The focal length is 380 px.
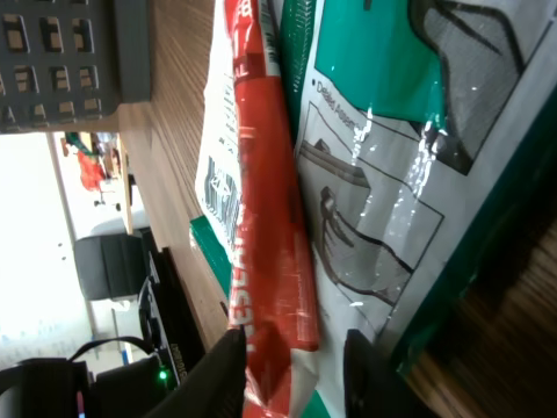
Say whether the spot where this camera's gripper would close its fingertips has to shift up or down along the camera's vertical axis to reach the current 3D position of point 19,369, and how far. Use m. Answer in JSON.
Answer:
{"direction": "down", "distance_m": 0.082}

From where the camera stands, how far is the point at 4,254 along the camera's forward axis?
2397 millimetres

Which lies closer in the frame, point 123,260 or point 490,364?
point 490,364

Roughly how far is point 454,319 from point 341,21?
68 millimetres

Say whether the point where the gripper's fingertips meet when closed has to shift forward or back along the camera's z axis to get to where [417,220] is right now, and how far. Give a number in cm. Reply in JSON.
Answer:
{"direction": "back", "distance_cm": 2.3}

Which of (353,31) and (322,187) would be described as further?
(322,187)

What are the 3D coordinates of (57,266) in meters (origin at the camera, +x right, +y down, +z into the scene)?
(-1.480, 0.386, 2.577)

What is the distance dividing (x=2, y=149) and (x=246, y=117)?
251.1 cm

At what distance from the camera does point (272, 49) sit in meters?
0.106

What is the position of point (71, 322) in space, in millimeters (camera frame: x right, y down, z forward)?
(-1534, 841, 2848)

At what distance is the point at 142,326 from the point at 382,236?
0.374 m

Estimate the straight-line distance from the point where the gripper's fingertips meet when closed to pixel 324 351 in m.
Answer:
0.026

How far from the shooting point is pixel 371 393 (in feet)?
0.233

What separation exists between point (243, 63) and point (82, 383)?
0.958 feet

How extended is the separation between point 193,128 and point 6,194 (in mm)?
2487

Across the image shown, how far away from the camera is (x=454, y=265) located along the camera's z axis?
2.74 inches

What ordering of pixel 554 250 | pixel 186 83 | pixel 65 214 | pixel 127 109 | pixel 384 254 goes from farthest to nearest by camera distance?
pixel 65 214 > pixel 127 109 > pixel 186 83 > pixel 384 254 > pixel 554 250

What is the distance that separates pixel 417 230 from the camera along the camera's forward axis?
72 mm

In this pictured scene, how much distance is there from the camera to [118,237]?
2.415 metres

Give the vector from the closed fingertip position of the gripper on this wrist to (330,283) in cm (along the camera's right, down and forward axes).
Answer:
(1.0, -1.4, 0.9)

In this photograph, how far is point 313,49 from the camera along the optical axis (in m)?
0.088

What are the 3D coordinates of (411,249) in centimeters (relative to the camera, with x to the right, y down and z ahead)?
(2.7, 0.8, 7.5)

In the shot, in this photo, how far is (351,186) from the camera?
86 millimetres

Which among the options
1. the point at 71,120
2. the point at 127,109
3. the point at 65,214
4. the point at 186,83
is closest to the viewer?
the point at 186,83

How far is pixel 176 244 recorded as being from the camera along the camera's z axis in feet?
1.209

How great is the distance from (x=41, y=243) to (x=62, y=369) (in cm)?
255.3

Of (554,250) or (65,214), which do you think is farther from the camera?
(65,214)
